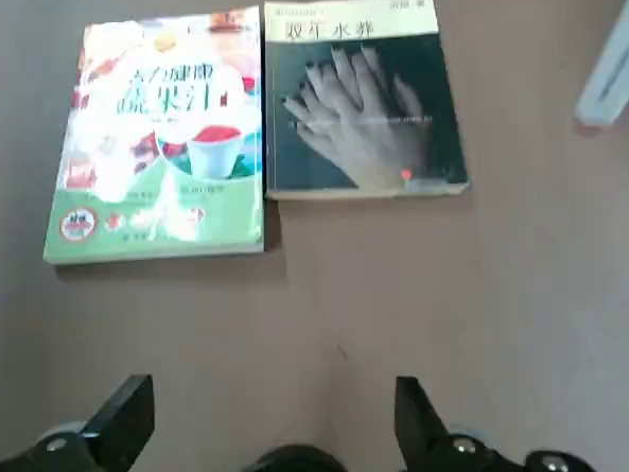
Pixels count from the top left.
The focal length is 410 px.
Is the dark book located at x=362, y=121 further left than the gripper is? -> no
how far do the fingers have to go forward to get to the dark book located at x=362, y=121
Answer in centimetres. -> Approx. 21 cm.
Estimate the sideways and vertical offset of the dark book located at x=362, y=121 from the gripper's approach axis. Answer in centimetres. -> Right by 6 cm / up by 13 cm.
